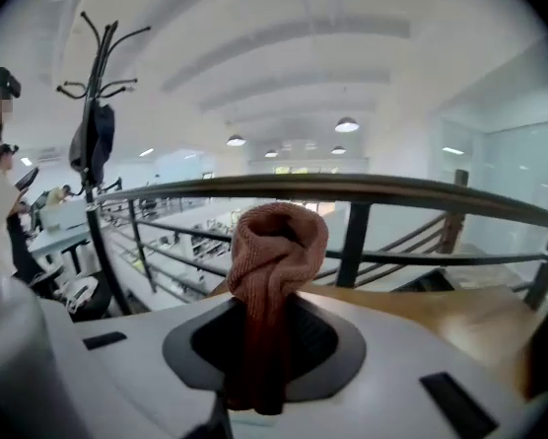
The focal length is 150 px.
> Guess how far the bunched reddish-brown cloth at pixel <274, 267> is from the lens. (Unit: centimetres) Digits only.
9.0
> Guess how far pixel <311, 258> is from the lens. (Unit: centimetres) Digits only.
9.5
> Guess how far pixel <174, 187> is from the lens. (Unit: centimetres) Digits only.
59.0
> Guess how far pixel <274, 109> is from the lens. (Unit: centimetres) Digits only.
424.6
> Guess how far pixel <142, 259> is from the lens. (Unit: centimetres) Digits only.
96.1
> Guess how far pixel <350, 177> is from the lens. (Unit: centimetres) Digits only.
36.5
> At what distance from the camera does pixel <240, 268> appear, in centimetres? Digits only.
8.5
